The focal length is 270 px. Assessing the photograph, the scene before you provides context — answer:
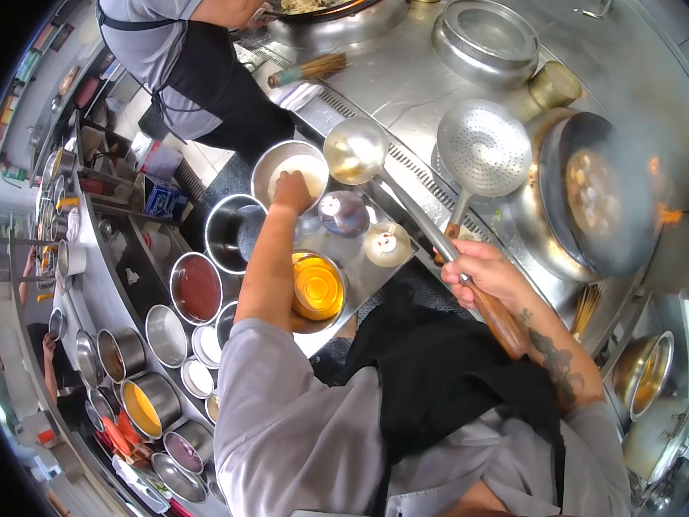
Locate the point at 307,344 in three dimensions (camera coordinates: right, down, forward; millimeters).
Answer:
(-98, 220, 653)

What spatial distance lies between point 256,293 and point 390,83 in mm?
692

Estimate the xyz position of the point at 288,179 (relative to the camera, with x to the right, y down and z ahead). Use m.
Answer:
(-0.126, -0.172, 0.555)

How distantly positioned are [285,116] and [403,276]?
98.8 centimetres

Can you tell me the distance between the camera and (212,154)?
1.53 m

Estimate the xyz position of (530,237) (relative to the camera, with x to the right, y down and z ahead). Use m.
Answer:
(0.510, -0.061, 0.599)

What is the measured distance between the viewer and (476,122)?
57.3cm

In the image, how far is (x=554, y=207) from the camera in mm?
508

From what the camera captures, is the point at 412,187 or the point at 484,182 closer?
the point at 484,182

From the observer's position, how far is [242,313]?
14.03 inches

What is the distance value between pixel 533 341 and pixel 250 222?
25.59 inches

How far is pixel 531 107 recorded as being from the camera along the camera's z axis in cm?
59.1

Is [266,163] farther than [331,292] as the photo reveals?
No

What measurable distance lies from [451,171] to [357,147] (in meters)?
0.25

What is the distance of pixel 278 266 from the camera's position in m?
0.41

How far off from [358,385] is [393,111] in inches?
27.81

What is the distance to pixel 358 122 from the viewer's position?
52.0 cm

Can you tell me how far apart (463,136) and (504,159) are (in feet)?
0.42

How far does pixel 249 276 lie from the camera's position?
15.52 inches

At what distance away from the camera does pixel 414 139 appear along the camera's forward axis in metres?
0.67
